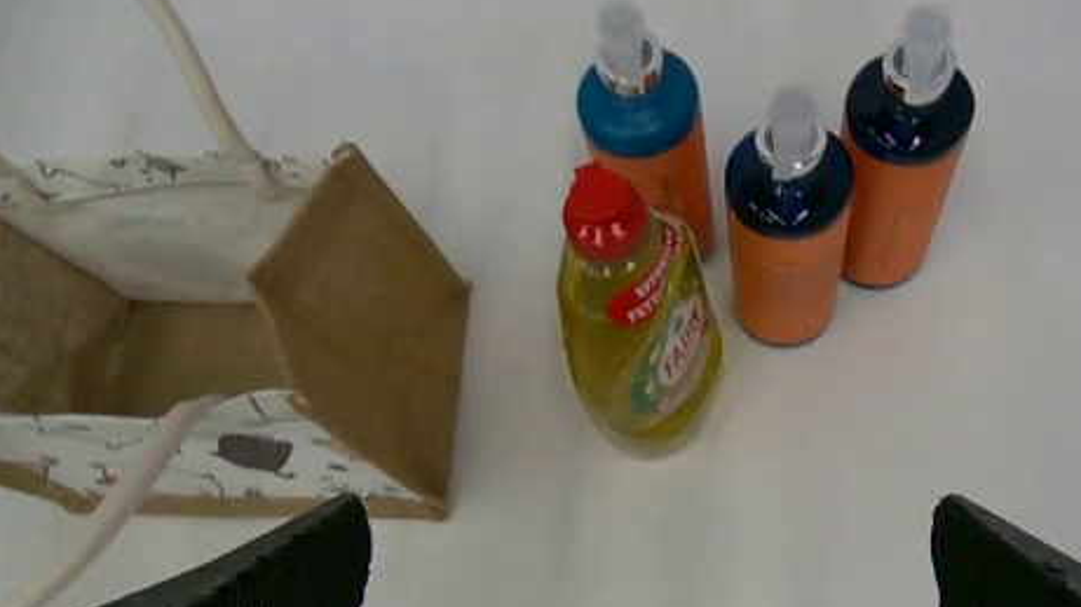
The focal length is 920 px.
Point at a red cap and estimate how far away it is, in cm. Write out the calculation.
Location: (608, 216)
Edges: (592, 258), (620, 176)
Size in the image = √((620 − 592)² + (258 − 176)²) = 87 px
Physical size ≈ 3.0 cm
Depth = focal length × physical size ÷ size in the image = 920 × 3.0 ÷ 87 = 31.7 cm
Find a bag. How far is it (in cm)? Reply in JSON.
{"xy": [71, 287], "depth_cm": 48.7}
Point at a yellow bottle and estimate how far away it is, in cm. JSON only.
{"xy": [646, 350], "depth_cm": 37.5}
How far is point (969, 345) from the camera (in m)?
0.496
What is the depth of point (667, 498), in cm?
48.6
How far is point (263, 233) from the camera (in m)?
0.458
